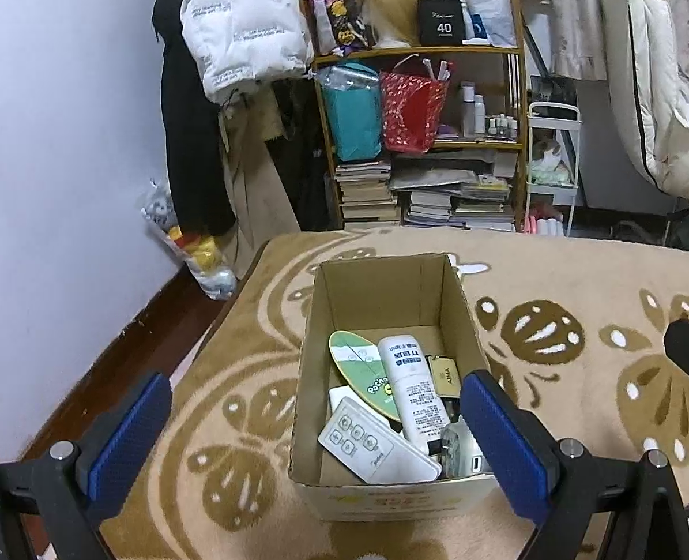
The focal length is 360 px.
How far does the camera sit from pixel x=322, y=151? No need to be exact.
123 centimeters
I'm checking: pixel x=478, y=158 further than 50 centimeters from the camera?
yes
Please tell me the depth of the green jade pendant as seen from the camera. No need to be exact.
There isn't a green jade pendant in this view.
